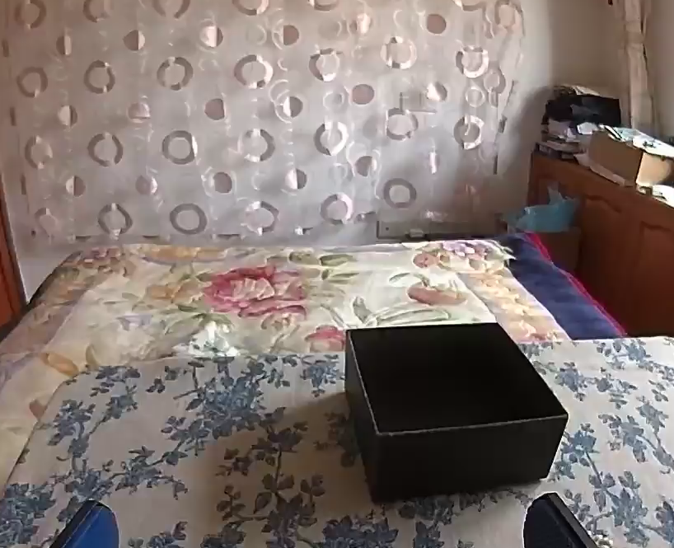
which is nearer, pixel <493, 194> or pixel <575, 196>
pixel <575, 196>
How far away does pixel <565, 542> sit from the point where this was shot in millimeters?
79 mm
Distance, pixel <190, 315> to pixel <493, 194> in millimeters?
1659 mm
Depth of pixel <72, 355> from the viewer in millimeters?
899 mm
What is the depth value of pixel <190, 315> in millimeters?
1167 mm
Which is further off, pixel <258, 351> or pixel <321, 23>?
pixel <321, 23>
